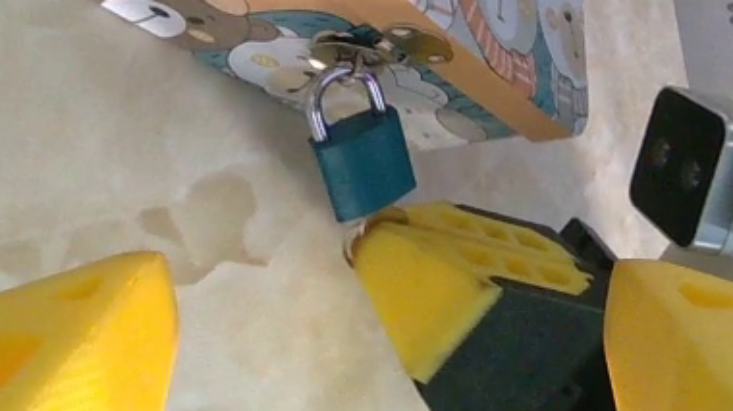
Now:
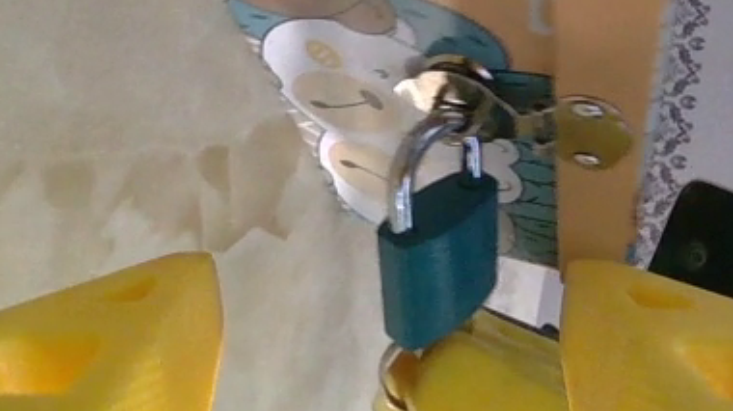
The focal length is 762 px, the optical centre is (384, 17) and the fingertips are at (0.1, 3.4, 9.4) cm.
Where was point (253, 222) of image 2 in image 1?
[220, 258]
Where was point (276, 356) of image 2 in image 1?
[296, 360]
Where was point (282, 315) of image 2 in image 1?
[289, 327]
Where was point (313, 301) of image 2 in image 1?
[325, 312]
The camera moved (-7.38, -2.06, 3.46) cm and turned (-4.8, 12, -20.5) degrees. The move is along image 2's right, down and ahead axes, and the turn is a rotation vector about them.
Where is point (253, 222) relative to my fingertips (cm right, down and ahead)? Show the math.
Match in image 1: (220, 258)
Lens distortion: small
Without the rotation = (220, 258) rotated by (4.8, -12, 20.5) degrees = (-19, 101)
Disparity in x = -19 - 253 = -272 px
Pixels from centre = -19 - 384 = -403 px
Depth = (focal length * move right - pixels from centre * move ahead) / disparity = (762 * (-7.38) - (-403) * 3.46) / (-272) = (-5623.56 - (-1394.38)) / (-272) = -4229.18 / (-272) = 15.5 cm
Right of the camera = (x - centre x) * depth / focal length = (253 - 384) * 15.5 / 762 = -2.7 cm
Down from the camera = (y - centre y) * depth / focal length = (222 - 17) * 15.5 / 762 = 4.2 cm
From the fingertips = (right, down, depth) - fingertips = (-2.7, 4.2, 15.5) - (0.1, 3.4, 9.4) = (-2.8, 0.8, 6.1) cm
Between the fingers? no
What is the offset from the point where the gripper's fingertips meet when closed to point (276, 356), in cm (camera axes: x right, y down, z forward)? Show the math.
Match in image 1: (296, 360)
Lens distortion: small
Without the rotation = (296, 360) rotated by (4.8, -12, 20.5) degrees = (27, 224)
Disparity in x = 27 - 276 = -249 px
Pixels from centre = 27 - 384 = -357 px
Depth = (focal length * move right - pixels from centre * move ahead) / disparity = (762 * (-7.38) - (-357) * 3.46) / (-249) = (-5623.56 - (-1235.22)) / (-249) = -4388.34 / (-249) = 17.6 cm
Right of the camera = (x - centre x) * depth / focal length = (276 - 384) * 17.6 / 762 = -2.5 cm
Down from the camera = (y - centre y) * depth / focal length = (356 - 17) * 17.6 / 762 = 7.8 cm
From the fingertips = (right, down, depth) - fingertips = (-2.5, 7.8, 17.6) - (0.1, 3.4, 9.4) = (-2.6, 4.4, 8.2) cm
Between the fingers? no
